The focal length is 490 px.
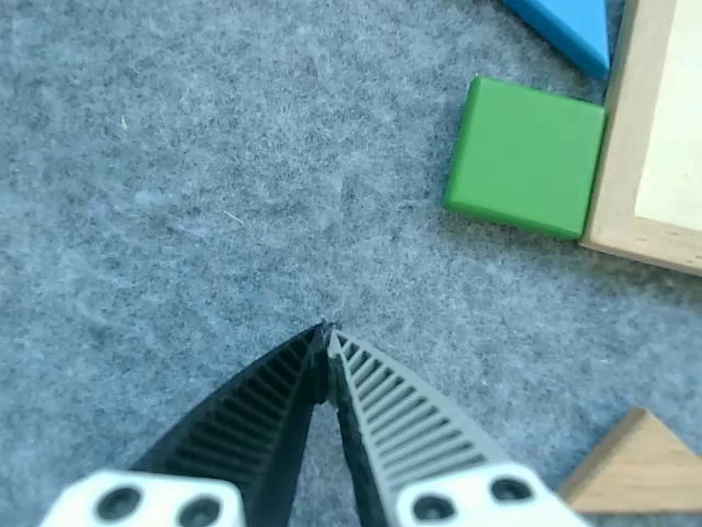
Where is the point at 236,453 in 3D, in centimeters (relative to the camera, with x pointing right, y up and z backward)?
(-2.0, -3.3, -8.5)

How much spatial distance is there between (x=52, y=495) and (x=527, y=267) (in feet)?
0.456

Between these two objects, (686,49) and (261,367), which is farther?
(686,49)

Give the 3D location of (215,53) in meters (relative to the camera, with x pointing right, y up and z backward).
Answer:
(-0.038, 0.059, -0.138)

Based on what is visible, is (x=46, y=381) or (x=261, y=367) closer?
(x=261, y=367)

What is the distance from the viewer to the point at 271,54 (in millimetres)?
138

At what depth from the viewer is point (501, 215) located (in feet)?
0.411

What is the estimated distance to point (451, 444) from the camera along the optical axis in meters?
0.084

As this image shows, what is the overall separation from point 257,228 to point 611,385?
103 millimetres

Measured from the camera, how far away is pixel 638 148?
0.126 metres

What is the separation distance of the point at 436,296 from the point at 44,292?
0.105 m

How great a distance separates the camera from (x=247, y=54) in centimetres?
13.8

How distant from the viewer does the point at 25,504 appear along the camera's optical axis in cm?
12.9

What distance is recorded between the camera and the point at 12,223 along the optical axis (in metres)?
0.135

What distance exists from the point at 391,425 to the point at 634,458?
0.072 metres

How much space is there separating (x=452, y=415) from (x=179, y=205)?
0.090 m

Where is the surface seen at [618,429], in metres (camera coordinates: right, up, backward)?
(0.068, -0.042, -0.126)

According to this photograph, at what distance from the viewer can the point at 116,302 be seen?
13.3cm

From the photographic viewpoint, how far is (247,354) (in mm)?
132

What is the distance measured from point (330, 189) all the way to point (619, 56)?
85 millimetres

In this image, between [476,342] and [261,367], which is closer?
[261,367]
